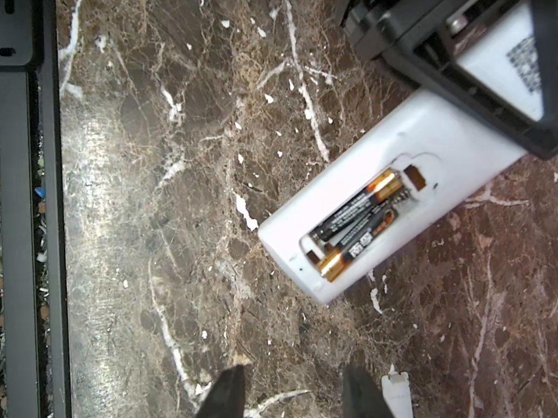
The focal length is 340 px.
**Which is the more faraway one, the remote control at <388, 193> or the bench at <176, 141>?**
bench

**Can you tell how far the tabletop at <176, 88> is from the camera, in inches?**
11.1

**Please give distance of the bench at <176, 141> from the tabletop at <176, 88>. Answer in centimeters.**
4.2

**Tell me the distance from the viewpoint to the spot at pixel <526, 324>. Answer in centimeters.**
32.6

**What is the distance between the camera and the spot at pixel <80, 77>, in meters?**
0.271

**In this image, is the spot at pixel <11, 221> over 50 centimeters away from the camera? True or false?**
False.

